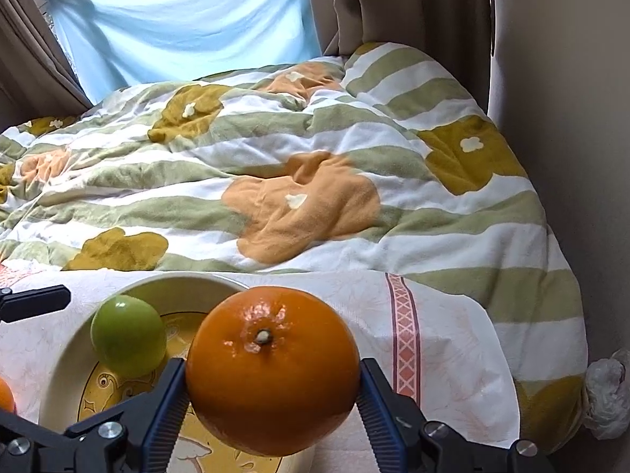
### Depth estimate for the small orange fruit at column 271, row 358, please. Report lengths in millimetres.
92

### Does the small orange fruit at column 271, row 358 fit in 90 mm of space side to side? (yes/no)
yes

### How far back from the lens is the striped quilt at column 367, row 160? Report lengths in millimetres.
533

